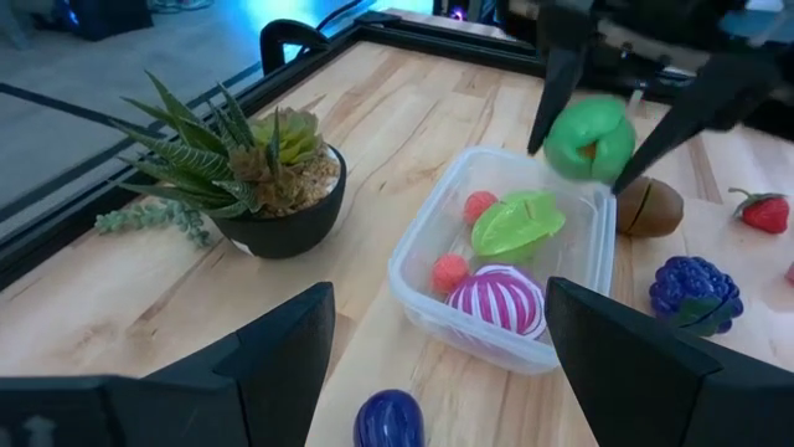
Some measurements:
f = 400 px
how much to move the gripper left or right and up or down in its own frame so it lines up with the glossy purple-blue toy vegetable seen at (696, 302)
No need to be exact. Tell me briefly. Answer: Move 17 centimetres right and 7 centimetres down.
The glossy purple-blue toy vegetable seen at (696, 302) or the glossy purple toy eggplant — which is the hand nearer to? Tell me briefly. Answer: It would be the glossy purple toy eggplant.
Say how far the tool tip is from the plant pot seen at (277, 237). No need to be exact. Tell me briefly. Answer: 18 centimetres in a straight line.
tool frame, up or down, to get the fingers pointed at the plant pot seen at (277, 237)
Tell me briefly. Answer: Move down.
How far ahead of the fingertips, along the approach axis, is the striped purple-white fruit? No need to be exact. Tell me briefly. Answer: 11 centimetres or so.
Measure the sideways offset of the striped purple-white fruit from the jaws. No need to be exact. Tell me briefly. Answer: My estimate is 5 centimetres right.
